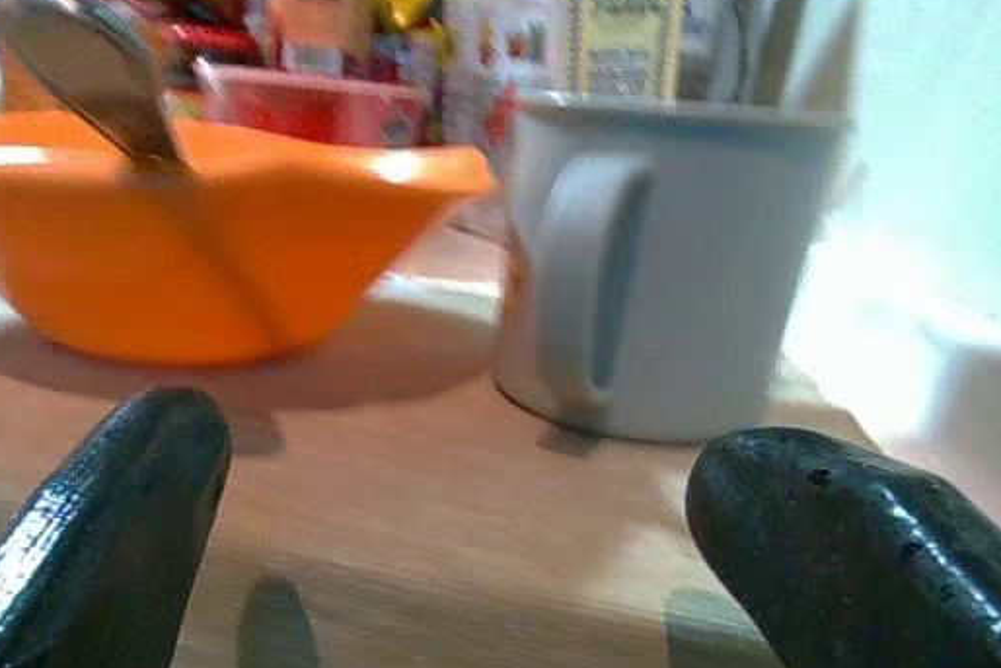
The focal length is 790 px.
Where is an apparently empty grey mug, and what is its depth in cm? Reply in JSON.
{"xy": [665, 254], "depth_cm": 17.3}
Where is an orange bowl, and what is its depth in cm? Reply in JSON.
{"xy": [156, 213], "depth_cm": 15.4}
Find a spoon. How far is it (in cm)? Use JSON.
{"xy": [80, 67], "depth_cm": 11.6}
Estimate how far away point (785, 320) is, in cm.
19.5
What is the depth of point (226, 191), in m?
0.152
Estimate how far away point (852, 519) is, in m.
0.075
